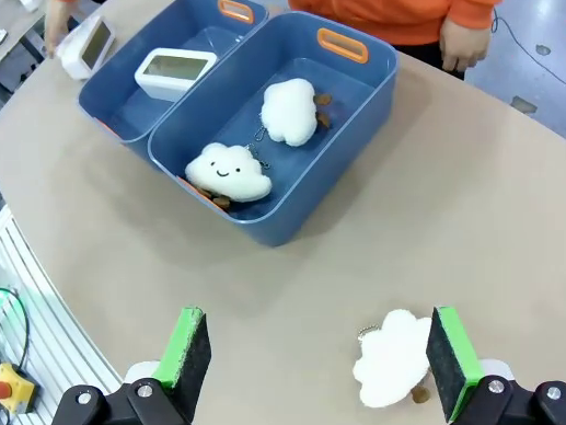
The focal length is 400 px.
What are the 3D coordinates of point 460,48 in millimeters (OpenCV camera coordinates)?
(272, -256, 538)

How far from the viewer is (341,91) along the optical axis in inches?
20.86

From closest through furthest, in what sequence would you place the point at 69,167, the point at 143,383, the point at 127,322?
the point at 143,383
the point at 127,322
the point at 69,167

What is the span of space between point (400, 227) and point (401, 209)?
2.2 cm

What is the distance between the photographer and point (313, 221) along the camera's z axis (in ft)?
1.543

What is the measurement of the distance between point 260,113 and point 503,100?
137.7 centimetres

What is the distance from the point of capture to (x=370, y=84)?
1.692ft

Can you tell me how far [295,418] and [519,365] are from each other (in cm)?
24.8

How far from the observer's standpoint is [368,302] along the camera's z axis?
1.367ft

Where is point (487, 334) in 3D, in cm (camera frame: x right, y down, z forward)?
(21.7, 13.0, 37.0)

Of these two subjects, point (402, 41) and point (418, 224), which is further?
point (402, 41)

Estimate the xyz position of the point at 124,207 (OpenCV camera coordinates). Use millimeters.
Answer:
(-232, -8, 548)

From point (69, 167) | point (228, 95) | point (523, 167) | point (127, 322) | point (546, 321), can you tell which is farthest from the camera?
point (69, 167)

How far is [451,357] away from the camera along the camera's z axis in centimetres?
10.5

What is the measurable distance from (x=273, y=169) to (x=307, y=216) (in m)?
0.083

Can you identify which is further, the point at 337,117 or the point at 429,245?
the point at 337,117

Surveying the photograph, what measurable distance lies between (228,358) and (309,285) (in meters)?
0.125

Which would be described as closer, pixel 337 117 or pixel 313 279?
pixel 313 279

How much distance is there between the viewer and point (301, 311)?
43.0 cm

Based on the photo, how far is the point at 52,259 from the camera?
54.9 centimetres

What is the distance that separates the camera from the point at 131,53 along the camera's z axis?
58.0 centimetres

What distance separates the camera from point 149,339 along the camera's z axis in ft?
1.505

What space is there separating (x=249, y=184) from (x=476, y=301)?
28.7 centimetres
